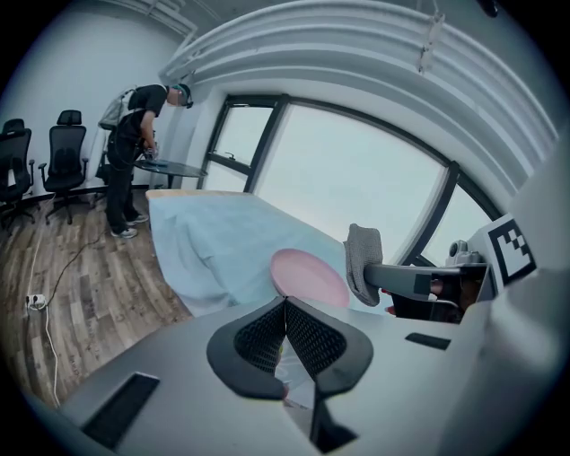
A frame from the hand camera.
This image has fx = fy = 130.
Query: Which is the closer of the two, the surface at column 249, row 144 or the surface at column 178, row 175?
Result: The surface at column 178, row 175
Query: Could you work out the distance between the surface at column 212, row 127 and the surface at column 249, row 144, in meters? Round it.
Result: 0.7 m
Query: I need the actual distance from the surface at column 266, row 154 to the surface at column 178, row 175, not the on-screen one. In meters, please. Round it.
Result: 0.9 m
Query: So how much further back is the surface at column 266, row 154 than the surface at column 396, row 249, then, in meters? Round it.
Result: 0.4 m
